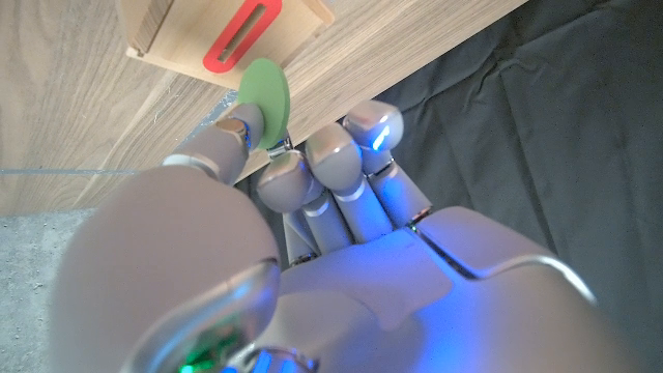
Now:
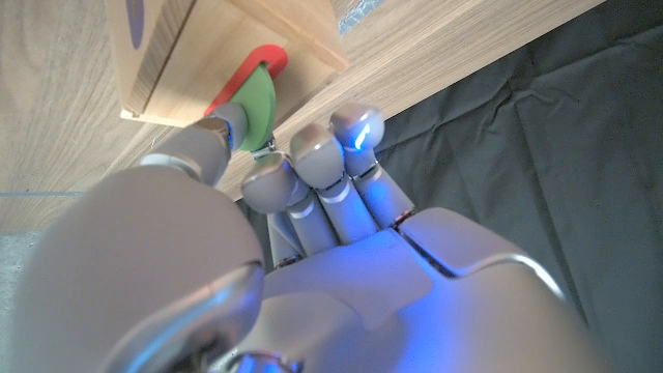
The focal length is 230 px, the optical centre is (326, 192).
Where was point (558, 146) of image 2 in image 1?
[540, 112]
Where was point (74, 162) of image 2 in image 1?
[82, 137]
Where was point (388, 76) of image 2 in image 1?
[377, 47]
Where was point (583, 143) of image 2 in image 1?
[562, 107]
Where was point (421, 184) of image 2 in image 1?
[412, 156]
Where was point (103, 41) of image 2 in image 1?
[109, 13]
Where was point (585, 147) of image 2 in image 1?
[564, 111]
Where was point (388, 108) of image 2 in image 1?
[380, 81]
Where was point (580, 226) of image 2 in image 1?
[559, 186]
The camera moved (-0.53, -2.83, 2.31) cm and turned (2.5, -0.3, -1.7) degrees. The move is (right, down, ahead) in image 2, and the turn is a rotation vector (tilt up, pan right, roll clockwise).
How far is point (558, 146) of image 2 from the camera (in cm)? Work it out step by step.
In image 1: (540, 112)
Lens distortion: small
Without the rotation = (540, 112) rotated by (-2.5, 0.3, 1.7) degrees = (541, 129)
Shift in x = 541 - 558 = -17 px
Pixels from centre = 541 - 326 = 215 px
Depth = (focal length * move right - pixels from centre * move ahead) / shift = (230 * (-0.53) - 215 * 2.31) / (-17) = (-121.9 - 496.65) / (-17) = -618.55 / (-17) = 36.4 cm
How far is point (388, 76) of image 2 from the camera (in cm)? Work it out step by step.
In image 1: (377, 47)
Lens distortion: small, but non-square pixels can throw off triangulation
Estimated depth ~ 31.9 cm
